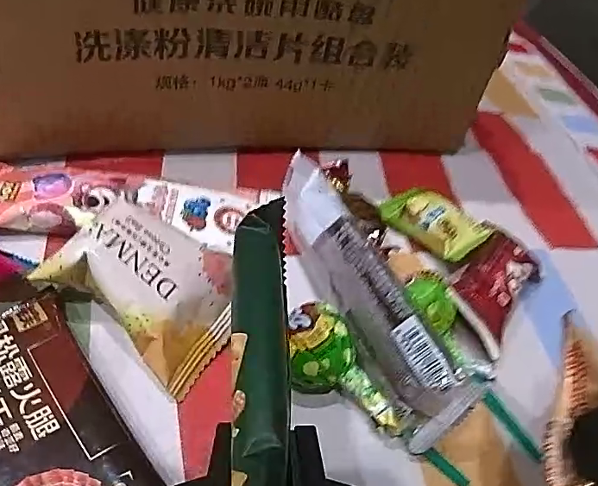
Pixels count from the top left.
Looking at this photo, would you say the spot at column 525, row 438 is nearer to the camera than the dark green packet at column 261, row 342? (yes/no) -> no
Looking at this photo, would you say the white wafer pack at column 160, row 290 is nearer to the camera than the black cracker pack at column 22, row 411? (yes/no) -> no
Looking at this photo, would you say the spot at column 474, row 95 is nearer to the camera than the red candy pack at column 496, row 281? (yes/no) -> no
Looking at this photo, would you say the spot at column 67, row 4 is nearer to the camera than the spot at column 408, row 69? (yes/no) -> yes
What distance separates the dark green packet at column 261, row 342 from the spot at column 209, row 45? Tell me briefly. -> About 13.2 centimetres apart.
how far the white wafer pack at column 160, row 290 from the red candy pack at column 496, row 281
Answer in a sentence. -> My estimate is 11.8 centimetres.
what's the real distance the spot at column 474, row 95 to the black cracker pack at column 22, row 411
Tell me briefly. -> approx 22.4 centimetres
Between the spot at column 408, row 69 and the spot at column 525, row 438, how far is it? Tell me briefly. -> Just about 15.4 centimetres.
